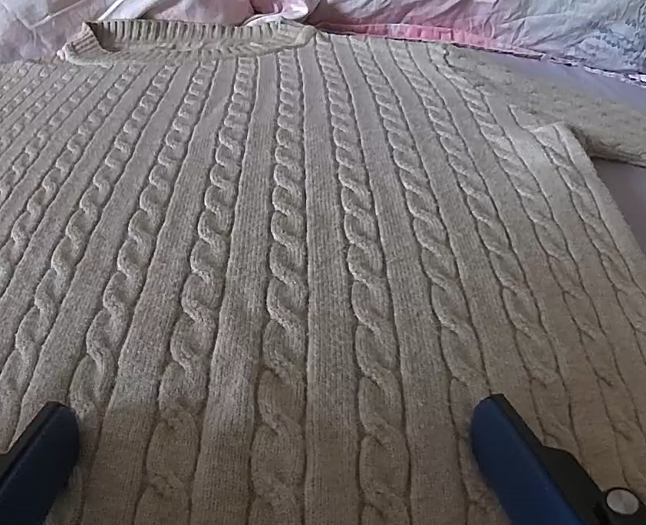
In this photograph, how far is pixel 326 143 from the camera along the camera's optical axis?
224 millimetres

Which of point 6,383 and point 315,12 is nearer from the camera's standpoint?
point 6,383

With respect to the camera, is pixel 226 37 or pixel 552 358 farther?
pixel 226 37

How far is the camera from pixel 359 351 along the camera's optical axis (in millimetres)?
138

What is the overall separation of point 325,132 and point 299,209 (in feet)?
0.218

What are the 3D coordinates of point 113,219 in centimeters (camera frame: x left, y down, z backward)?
(8.5, -1.8, -17.8)

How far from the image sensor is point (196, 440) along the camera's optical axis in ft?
0.375

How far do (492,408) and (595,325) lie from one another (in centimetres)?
6.7

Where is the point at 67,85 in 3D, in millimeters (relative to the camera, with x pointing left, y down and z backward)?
(182, -129, -287)

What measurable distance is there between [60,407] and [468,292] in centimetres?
13.2

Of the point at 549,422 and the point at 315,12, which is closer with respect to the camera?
the point at 549,422

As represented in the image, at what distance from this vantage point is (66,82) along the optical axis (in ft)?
0.956

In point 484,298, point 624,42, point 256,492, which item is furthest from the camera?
point 624,42

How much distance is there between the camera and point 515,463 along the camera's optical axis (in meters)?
0.093

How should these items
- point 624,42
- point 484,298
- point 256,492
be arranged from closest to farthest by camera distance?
point 256,492 < point 484,298 < point 624,42

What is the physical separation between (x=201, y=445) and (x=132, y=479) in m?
0.021

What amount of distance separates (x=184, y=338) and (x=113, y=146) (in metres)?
0.137

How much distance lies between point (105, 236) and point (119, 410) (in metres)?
0.079

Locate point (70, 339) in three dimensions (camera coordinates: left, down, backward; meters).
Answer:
(0.080, 0.025, -0.134)

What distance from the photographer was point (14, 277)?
0.500ft

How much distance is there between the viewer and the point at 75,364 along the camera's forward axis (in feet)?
0.420

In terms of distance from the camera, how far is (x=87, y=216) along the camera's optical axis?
0.589 feet

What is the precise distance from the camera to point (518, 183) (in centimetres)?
20.8
